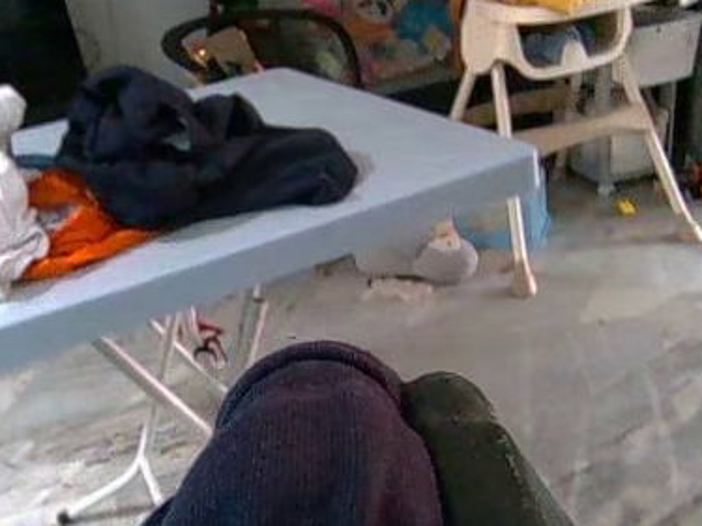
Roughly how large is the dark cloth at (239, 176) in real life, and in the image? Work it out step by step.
Physical span: about 30.4 cm
Edges: (67, 130), (335, 202)
Span in the image = sqrt((335 - 67)^2 + (202 - 130)^2) = 278 px
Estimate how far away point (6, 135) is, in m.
0.784
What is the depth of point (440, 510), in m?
0.069
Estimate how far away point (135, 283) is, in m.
0.689
